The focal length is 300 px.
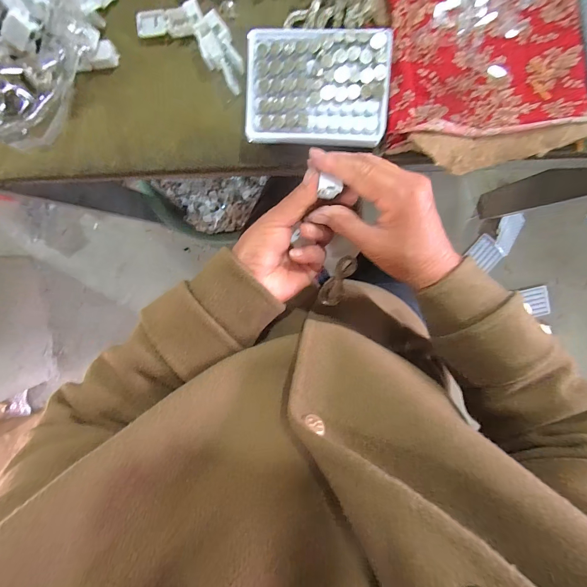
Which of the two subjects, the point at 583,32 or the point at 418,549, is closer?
the point at 418,549

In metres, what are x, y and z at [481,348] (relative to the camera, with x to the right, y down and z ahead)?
(0.151, 0.045, 0.246)

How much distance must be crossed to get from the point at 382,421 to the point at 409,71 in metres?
0.30

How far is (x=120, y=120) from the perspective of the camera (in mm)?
315

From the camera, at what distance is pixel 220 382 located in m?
0.23

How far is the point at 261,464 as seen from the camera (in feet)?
0.56

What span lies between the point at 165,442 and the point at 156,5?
39.3cm

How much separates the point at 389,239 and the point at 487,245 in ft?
2.91

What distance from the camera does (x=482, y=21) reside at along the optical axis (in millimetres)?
270

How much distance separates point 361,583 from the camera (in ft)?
0.42

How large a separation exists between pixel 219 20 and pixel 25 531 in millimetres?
393

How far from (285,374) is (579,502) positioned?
0.20 m

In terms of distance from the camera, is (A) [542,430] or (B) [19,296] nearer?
(A) [542,430]

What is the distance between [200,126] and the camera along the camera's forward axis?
309 mm

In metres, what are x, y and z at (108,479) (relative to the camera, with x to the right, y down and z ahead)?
(-0.099, 0.100, 0.163)

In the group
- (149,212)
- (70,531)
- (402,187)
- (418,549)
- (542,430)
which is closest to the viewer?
(418,549)

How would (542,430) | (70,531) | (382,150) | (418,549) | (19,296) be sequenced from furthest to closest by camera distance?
(19,296) → (382,150) → (542,430) → (70,531) → (418,549)

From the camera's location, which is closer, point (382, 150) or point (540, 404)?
point (540, 404)

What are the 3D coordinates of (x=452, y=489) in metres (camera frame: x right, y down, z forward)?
(0.082, 0.102, 0.157)

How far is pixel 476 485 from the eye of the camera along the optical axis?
0.15 metres

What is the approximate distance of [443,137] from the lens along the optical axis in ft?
0.91

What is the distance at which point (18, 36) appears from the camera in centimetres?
26.9

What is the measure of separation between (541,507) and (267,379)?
0.17 metres
